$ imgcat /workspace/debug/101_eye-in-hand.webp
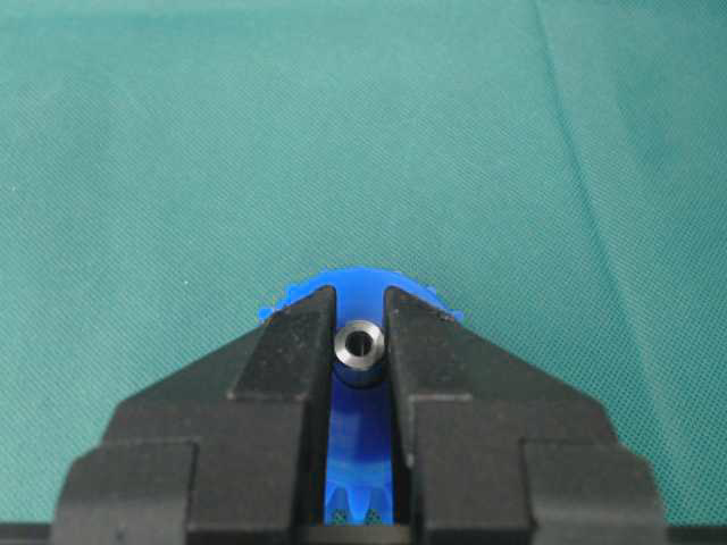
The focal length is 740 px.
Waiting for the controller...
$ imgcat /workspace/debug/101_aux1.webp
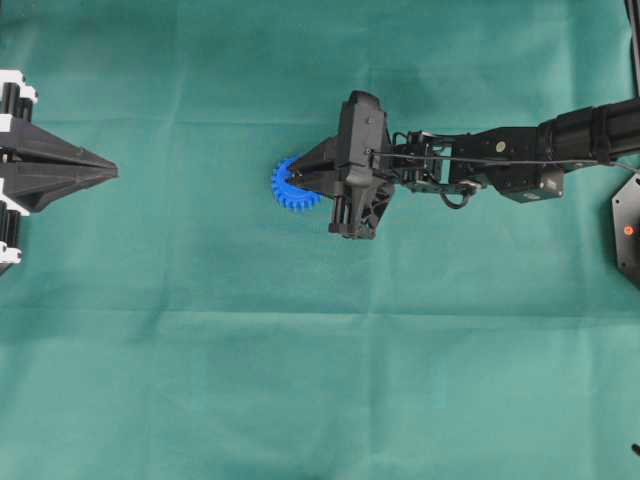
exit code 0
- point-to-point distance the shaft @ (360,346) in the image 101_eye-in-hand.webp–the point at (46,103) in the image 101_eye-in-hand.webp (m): 0.162
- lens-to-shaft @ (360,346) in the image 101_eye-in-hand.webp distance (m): 0.159
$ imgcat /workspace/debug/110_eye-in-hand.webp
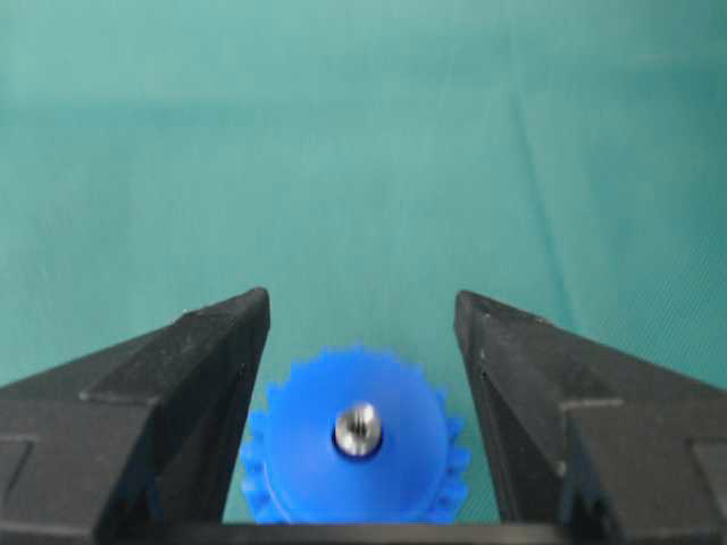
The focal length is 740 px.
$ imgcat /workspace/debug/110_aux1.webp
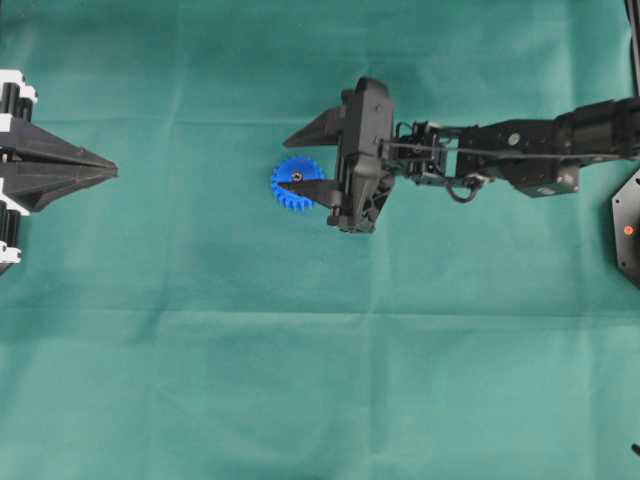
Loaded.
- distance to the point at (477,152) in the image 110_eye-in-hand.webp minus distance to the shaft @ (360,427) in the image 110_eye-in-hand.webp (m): 0.106
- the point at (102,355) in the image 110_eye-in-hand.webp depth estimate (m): 0.111
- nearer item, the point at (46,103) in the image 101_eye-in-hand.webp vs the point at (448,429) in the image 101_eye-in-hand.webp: point at (448,429) in the image 101_eye-in-hand.webp
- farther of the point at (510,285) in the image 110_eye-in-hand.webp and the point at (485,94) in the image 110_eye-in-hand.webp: point at (485,94) in the image 110_eye-in-hand.webp
